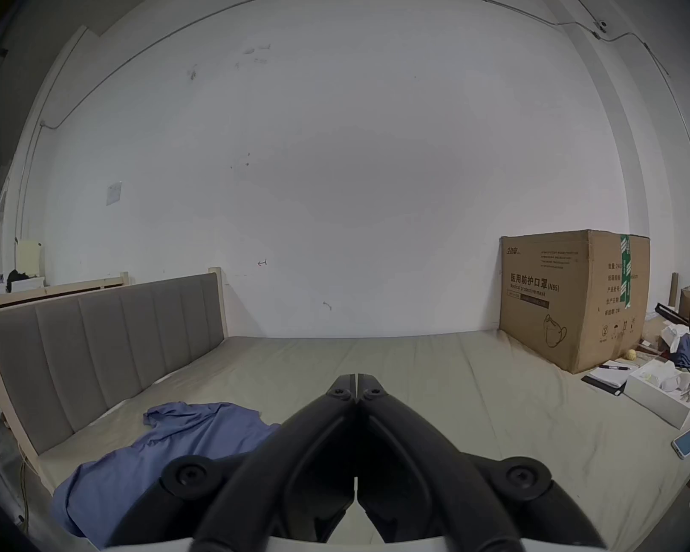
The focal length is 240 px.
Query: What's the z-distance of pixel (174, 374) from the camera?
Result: Roughly 73.7cm from the viewpoint.
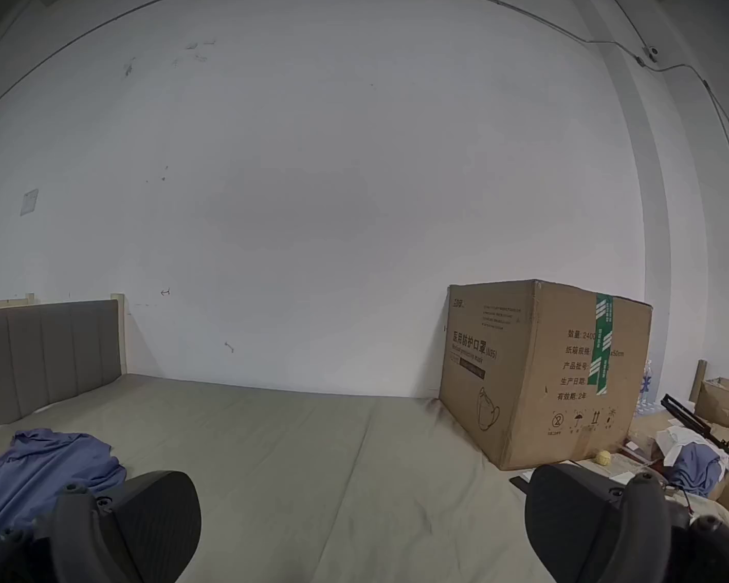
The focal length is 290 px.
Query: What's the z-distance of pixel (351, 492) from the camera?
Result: Roughly 50.4cm from the viewpoint.
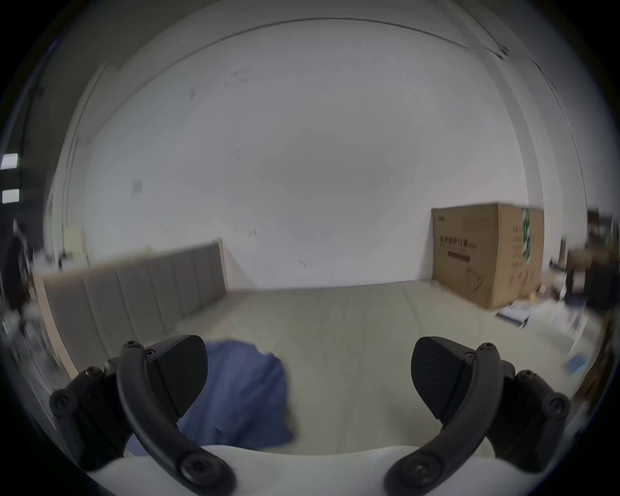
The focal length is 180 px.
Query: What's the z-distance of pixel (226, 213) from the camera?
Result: Roughly 122.0cm from the viewpoint.
